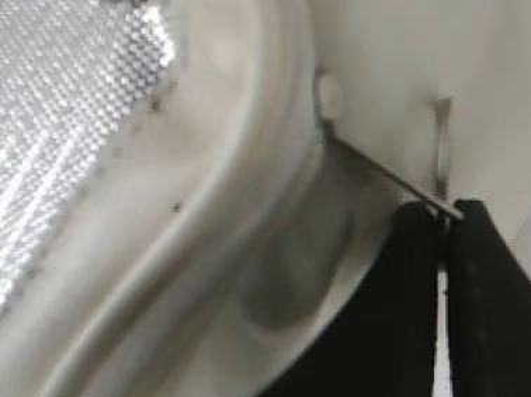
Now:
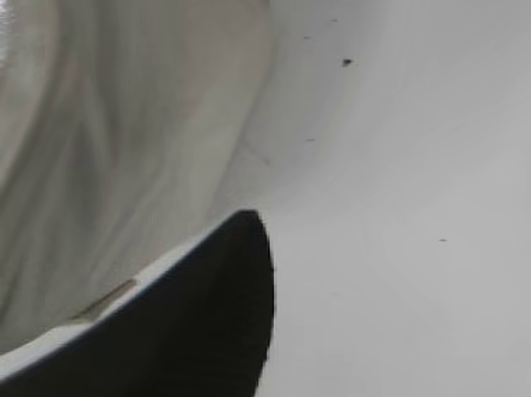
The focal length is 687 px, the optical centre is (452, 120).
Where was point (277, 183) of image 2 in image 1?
hidden
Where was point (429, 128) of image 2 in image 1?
out of view
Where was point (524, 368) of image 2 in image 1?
out of view
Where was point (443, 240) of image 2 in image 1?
out of view
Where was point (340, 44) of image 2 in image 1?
out of view
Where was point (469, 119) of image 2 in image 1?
out of view
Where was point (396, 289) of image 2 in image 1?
out of view
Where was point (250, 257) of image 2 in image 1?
on the gripper
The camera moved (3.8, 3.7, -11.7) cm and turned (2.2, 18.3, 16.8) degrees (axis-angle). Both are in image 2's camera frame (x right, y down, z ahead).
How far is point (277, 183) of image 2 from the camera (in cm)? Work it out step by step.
Match in image 1: hidden, so can't triangulate
Depth by eye: about 28.9 cm
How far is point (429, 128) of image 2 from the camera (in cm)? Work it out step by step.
Match in image 1: out of view, so can't triangulate
Depth by eye: about 28.1 cm
